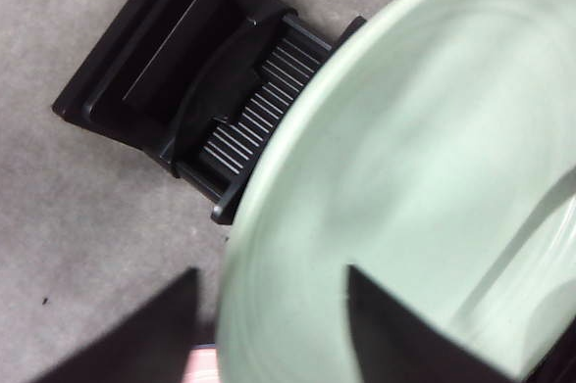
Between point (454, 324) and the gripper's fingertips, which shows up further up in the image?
The gripper's fingertips.
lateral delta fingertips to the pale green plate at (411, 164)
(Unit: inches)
2 in right.
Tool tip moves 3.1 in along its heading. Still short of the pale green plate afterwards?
No.
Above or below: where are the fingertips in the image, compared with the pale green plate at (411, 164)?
Below.
